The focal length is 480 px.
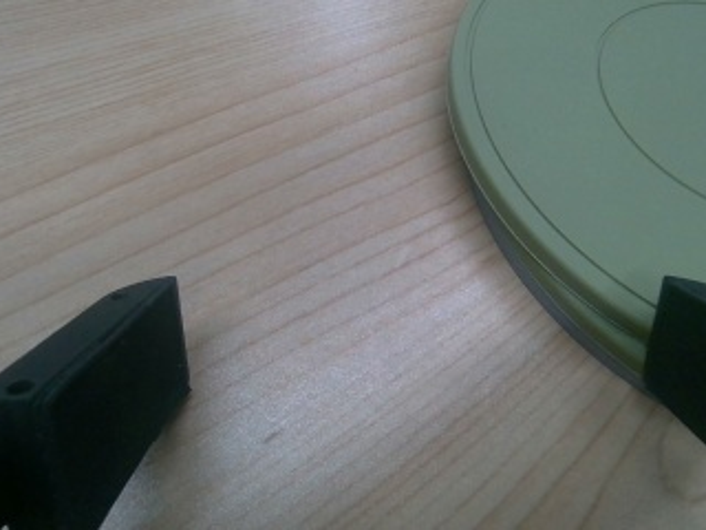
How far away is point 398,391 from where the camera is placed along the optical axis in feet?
0.337

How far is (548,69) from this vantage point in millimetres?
119

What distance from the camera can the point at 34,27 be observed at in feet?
0.481

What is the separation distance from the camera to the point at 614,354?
10.3 centimetres

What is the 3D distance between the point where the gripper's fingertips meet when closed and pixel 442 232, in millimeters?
21

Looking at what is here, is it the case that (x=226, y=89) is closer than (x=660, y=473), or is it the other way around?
(x=660, y=473)

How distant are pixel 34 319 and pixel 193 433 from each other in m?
0.045

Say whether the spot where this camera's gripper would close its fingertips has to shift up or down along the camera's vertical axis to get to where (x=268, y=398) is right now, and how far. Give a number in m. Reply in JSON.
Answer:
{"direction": "down", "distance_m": 0.020}

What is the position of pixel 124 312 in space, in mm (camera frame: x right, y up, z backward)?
(-34, -7, -72)

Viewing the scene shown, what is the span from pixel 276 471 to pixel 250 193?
6.7cm

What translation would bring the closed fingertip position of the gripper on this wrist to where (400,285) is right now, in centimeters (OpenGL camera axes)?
(0.0, 0.3, -0.1)

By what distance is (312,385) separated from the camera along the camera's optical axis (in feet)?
0.337

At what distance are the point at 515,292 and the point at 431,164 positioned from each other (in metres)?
0.042

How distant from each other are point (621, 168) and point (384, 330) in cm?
6.3

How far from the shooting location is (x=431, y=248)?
0.120 metres

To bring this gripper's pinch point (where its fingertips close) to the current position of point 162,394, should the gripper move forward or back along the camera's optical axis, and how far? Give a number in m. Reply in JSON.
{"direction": "back", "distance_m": 0.034}

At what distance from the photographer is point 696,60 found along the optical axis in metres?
0.129

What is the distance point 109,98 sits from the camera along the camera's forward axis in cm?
13.6

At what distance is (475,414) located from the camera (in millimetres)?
102

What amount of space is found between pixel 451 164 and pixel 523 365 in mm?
58

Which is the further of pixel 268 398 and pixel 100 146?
pixel 100 146

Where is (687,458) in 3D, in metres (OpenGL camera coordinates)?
(0.071, -0.041, -0.099)

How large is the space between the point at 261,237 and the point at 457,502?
0.240ft

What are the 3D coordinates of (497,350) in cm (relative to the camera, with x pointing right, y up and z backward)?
(3.3, -1.9, -10.8)

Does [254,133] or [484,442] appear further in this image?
[254,133]
